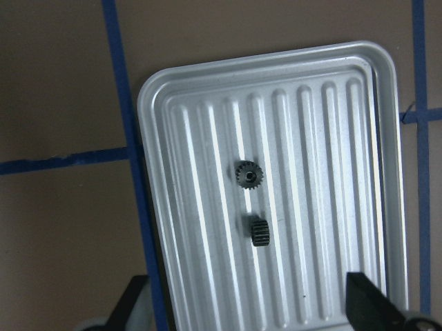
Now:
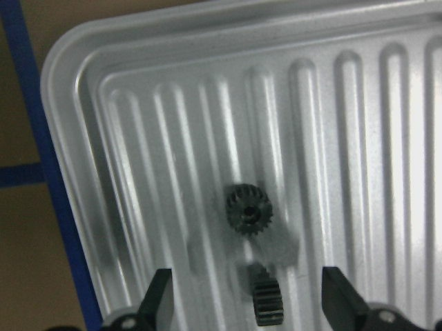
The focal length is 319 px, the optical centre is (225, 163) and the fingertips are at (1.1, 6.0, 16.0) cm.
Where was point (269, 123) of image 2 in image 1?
[261, 124]
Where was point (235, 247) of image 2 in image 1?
[240, 200]
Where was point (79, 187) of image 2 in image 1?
[152, 160]
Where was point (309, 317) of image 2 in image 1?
[285, 247]
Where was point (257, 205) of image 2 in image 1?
[254, 171]
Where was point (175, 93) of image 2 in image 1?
[208, 107]
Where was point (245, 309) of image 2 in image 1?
[246, 242]
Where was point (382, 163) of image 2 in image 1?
[325, 148]
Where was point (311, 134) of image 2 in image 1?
[284, 131]
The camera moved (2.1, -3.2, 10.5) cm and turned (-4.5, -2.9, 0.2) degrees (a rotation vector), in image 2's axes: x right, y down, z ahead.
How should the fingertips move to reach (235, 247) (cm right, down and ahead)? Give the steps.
Match in image 1: (240, 200)
Lens distortion: small
Corrected for the turn = (240, 200) rotated by (4.5, 2.9, -0.2) degrees = (256, 175)
Parallax in y = 175 - 247 = -72 px
Pixels from centre = 175 - 163 = 12 px
Depth = (focal length · move down - pixels from centre · move ahead) / parallax = (319 · (-3.2) - 12 · 10.5) / (-72) = (-1020.8 - 126) / (-72) = -1146.8 / (-72) = 15.9 cm
Right of the camera = (x - centre x) · depth / focal length = (235 - 225) · 15.9 / 319 = 0.5 cm
Down from the camera = (y - centre y) · depth / focal length = (247 - 163) · 15.9 / 319 = 4.2 cm
From the fingertips = (right, down, depth) - fingertips = (0.5, 4.2, 15.9) - (1.1, 6.0, 16.0) = (-0.6, -1.8, -0.1) cm
Between the fingers? maybe
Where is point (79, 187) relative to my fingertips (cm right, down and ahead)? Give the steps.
Match in image 1: (152, 160)
Lens distortion: small
Corrected for the turn = (152, 160) rotated by (4.5, 2.9, -0.2) degrees = (169, 135)
Parallax in x = 169 - 79 = 90 px
Pixels from centre = 169 - 225 = -56 px
Depth = (focal length · move right - pixels from centre · move ahead) / parallax = (319 · 2.1 - (-56) · 10.5) / 90 = (669.9 - (-588)) / 90 = 1257.9 / 90 = 14.0 cm
Right of the camera = (x - centre x) · depth / focal length = (79 - 225) · 14.0 / 319 = -6.4 cm
Down from the camera = (y - centre y) · depth / focal length = (187 - 163) · 14.0 / 319 = 1.1 cm
From the fingertips = (right, down, depth) - fingertips = (-6.4, 1.1, 14.0) - (1.1, 6.0, 16.0) = (-7.5, -4.9, -2.0) cm
Between the fingers? no
